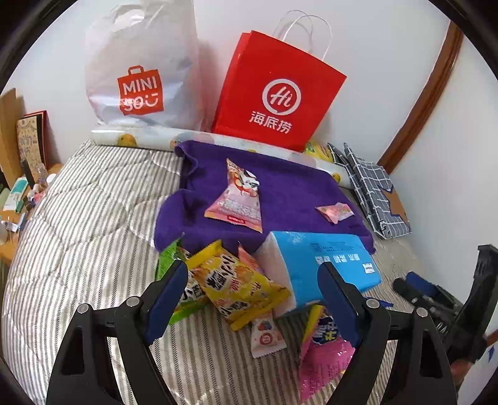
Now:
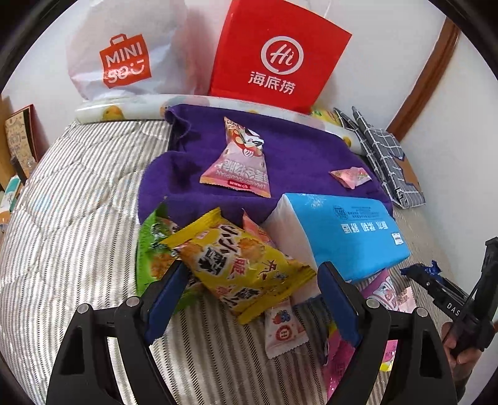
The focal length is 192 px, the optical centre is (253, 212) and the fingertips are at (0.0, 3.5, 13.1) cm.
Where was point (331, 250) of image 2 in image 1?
[305, 277]
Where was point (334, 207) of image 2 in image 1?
[311, 243]
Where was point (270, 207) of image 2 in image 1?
[260, 241]
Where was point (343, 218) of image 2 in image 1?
[318, 252]
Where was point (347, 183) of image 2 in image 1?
[330, 218]
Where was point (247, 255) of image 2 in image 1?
[240, 278]
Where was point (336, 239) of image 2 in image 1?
[310, 268]
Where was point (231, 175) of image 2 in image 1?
[230, 212]
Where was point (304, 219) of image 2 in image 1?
[285, 252]
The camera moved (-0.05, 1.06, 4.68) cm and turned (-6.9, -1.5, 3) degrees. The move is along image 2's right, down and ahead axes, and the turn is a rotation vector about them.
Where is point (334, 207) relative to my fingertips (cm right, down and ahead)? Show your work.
In image 1: (311, 243)
Lens distortion: too large to triangulate
Depth by eye ≈ 15.8 cm
Right of the camera ≈ 7.2 cm
Down from the camera ≈ -0.4 cm
Offset = (right, down, depth) − fingertips = (7.2, -0.4, 15.8) − (0.0, 3.5, 13.1) = (7.2, -3.9, 2.7) cm
Would the fingertips close on that exact spot? no
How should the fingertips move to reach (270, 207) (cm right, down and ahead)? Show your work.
In image 1: (260, 241)
Lens distortion: small
Corrected for the turn = (260, 241) rotated by (6.9, 1.5, -3) degrees = (266, 217)
Shift in y = 217 − 207 = 10 px
Pixels from centre = 217 − 212 = 5 px
Depth = (focal length × move down − pixels from centre × move ahead) ÷ shift = (192 × 1.06 − 5 × 4.68) ÷ 10 = (203.52 − 23.4) ÷ 10 = 180.12 ÷ 10 = 18.0 cm
Right of the camera = (x − centre x) × depth ÷ focal length = (270 − 253) × 18.0 ÷ 192 = 1.6 cm
Down from the camera = (y − centre y) × depth ÷ focal length = (207 − 212) × 18.0 ÷ 192 = -0.5 cm
Offset = (right, down, depth) − fingertips = (1.6, -0.5, 18.0) − (0.0, 3.5, 13.1) = (1.6, -4.0, 4.9) cm
Would the fingertips close on that exact spot? no
